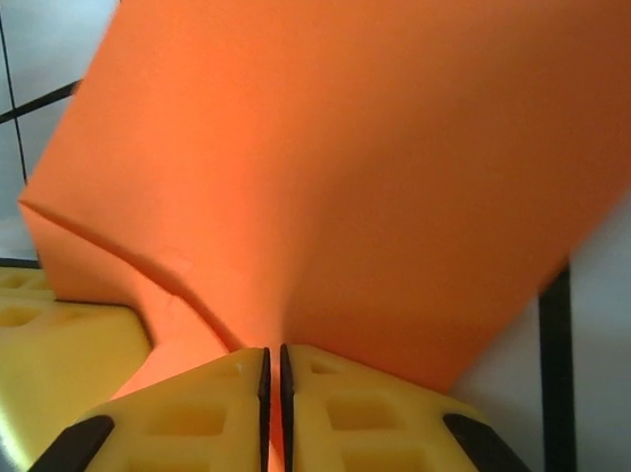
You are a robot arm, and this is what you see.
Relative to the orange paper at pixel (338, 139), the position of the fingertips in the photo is lower.
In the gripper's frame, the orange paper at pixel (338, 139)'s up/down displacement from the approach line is 2 inches up.
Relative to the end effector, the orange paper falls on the right.
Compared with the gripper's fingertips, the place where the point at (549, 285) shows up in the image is higher.
